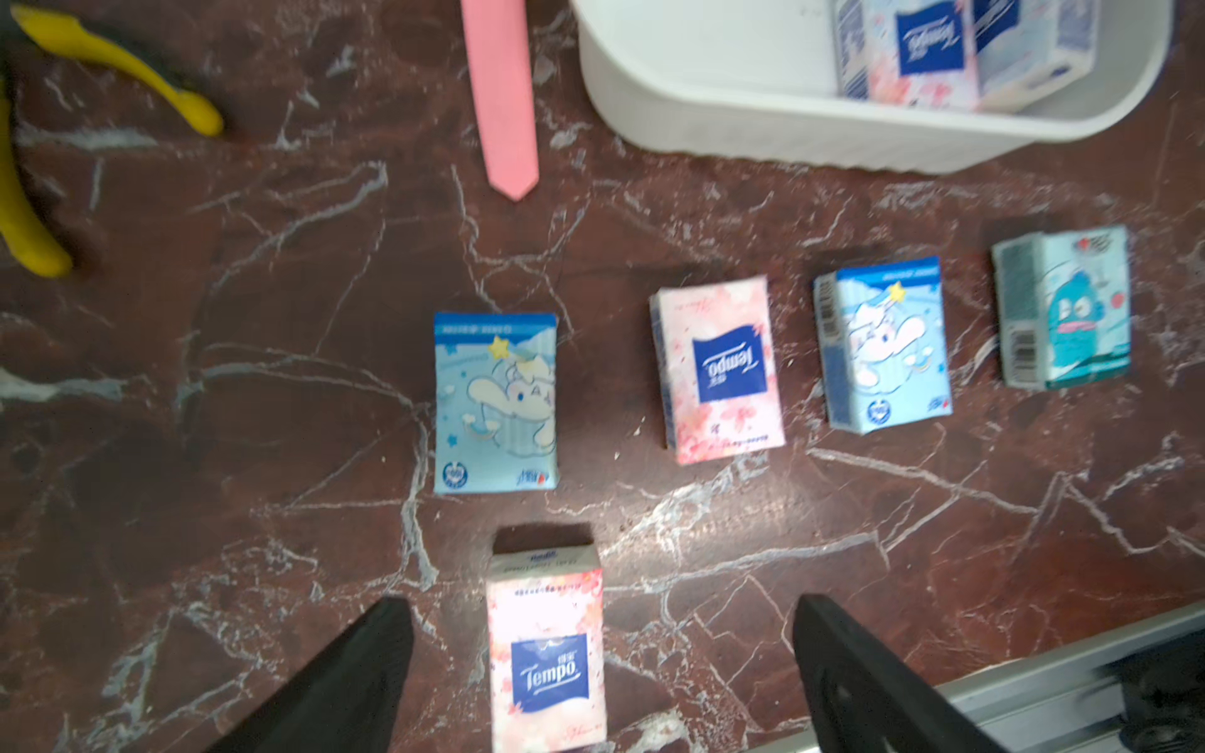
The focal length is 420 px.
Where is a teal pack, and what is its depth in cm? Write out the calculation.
Location: (496, 351)
Endpoints: (437, 403), (555, 403)
Size in pixels = 555 - 437 = 118 px
Real size: about 5.0 cm
Depth = focal length * real size / size in pixels = 420 * 5.0 / 118 = 17.8 cm
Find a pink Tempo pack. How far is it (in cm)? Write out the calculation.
Location: (713, 341)
Endpoints: (707, 285), (728, 455)
Size in pixels = sqrt((728 - 707)^2 + (455 - 285)^2) = 171 px
Real size: about 7.2 cm
Depth = focal length * real size / size in pixels = 420 * 7.2 / 171 = 17.7 cm
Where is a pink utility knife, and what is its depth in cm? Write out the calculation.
Location: (504, 118)
Endpoints: (474, 102), (533, 96)
Size in pixels = sqrt((533 - 474)^2 + (102 - 96)^2) = 59 px
Real size: about 2.7 cm
Depth = focal length * real size / size in pixels = 420 * 2.7 / 59 = 19.2 cm
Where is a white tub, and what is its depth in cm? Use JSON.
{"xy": [755, 51], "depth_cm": 21.3}
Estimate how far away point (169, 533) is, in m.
0.192
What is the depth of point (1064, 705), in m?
0.246
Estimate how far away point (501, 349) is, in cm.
17.9
